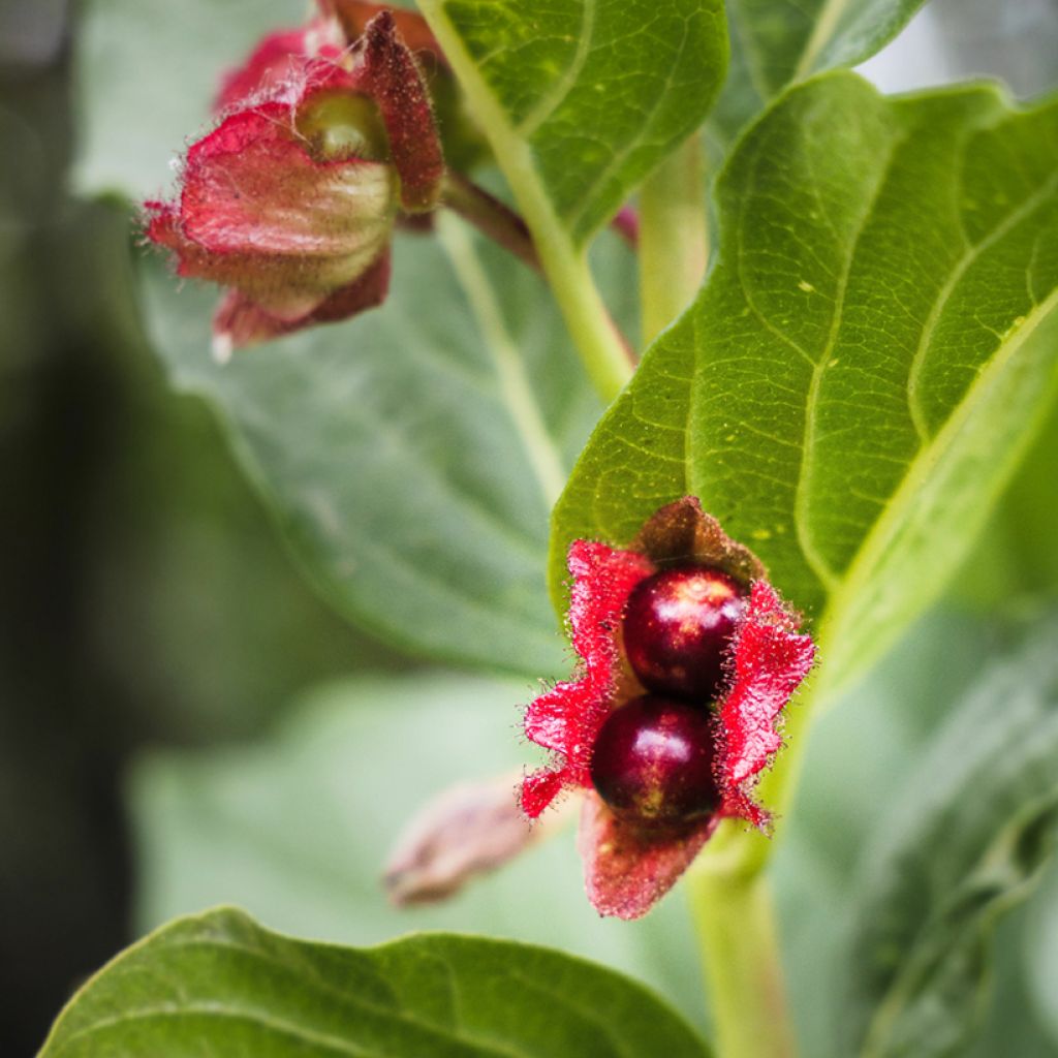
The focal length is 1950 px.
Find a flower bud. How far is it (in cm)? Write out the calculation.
Pixel: (305, 185)
Opposite edges: (216, 350), (397, 39)
Size in the image = √((397 - 216)² + (350 - 39)²) = 360 px
Actual size ≈ 2.5 cm
Distance from the camera = focal length · actual size / size in the image = 1950 · 2.5 / 360 = 13.5 cm
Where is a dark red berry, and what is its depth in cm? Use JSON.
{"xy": [682, 629], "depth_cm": 12.9}
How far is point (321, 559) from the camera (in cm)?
18.7
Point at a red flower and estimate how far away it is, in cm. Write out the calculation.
Pixel: (617, 685)
Opposite edges: (617, 913), (696, 500)
Size in the image = √((696 - 617)² + (913 - 500)²) = 420 px
Actual size ≈ 2.8 cm
Distance from the camera = focal length · actual size / size in the image = 1950 · 2.8 / 420 = 13.0 cm
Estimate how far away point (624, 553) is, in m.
0.13
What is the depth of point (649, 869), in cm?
12.9
